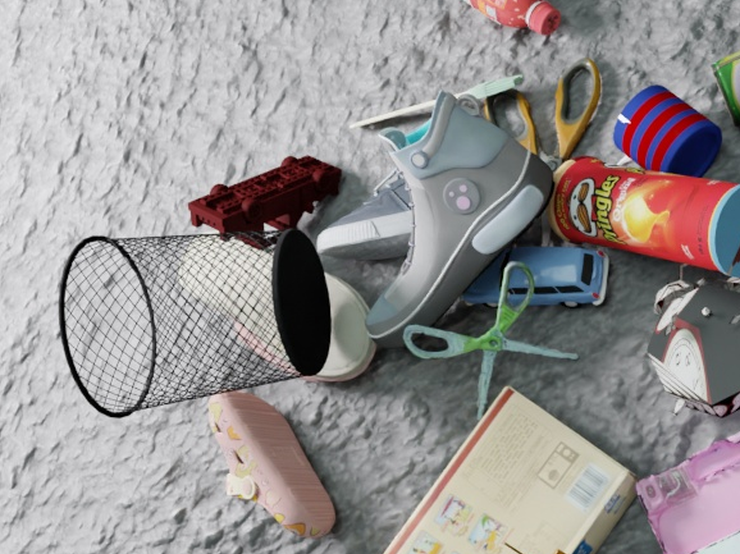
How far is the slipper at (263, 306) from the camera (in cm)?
126.8
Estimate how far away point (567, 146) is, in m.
1.221
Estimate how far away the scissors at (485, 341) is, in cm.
112.9
